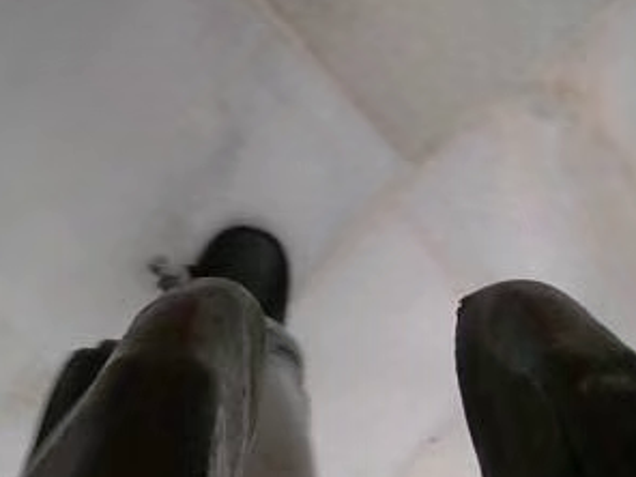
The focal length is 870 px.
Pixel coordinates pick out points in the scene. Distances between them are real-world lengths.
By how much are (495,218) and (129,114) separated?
270 mm

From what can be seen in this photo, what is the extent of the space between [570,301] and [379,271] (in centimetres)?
53.2

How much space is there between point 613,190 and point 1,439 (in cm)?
48.0

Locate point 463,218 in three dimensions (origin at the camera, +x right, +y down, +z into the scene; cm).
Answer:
(10.4, -1.4, 62.2)

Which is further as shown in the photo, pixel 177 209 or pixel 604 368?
pixel 177 209

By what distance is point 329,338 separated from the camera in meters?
0.623

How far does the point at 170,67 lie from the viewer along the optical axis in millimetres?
602

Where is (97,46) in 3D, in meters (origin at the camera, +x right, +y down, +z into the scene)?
(-0.153, -0.133, 0.598)

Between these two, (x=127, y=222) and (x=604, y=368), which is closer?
(x=604, y=368)

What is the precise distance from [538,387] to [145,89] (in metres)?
0.558

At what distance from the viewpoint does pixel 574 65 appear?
2.032 ft

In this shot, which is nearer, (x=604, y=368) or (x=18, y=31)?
(x=604, y=368)

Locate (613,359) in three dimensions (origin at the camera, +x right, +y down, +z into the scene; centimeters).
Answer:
(2.5, 1.1, 7.4)

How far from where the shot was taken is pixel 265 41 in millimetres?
605

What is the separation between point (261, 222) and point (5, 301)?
0.191 meters

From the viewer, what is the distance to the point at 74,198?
1.987ft

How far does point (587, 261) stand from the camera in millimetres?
632

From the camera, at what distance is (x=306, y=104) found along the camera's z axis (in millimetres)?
609

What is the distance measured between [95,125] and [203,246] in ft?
0.369

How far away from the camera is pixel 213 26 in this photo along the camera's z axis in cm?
60.2

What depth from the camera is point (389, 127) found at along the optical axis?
24.18 inches
